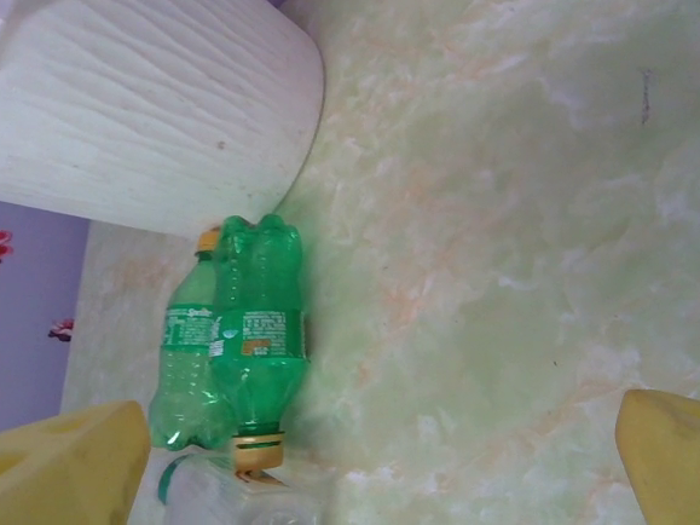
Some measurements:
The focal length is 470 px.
Q1. From the fingertips, how far forward (along the gripper axis) is the green label at <187, 319>? No need to be exact.
A1. ~209 mm

Q2. What's the sideways correction so the jaws line up with the green label at <187, 319>? No need to be exact.
A2. 133 mm left

Q3. Exercise: find the lateral displacement from the fingertips to the green bottle at <260, 362>. No need to be exact.
A3. 70 mm left

Q4. What forward distance along the gripper's axis separates the fingertips from the green bottle at <260, 362>? No need to be exact.
A4. ~160 mm

